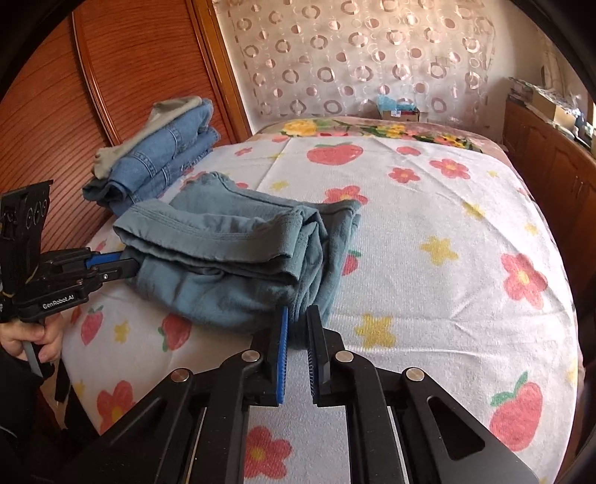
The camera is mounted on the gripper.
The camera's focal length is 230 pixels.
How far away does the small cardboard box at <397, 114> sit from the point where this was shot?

139.9 cm.

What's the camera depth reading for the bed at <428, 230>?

17.6 cm.

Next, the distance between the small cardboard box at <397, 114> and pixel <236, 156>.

161.1 cm.

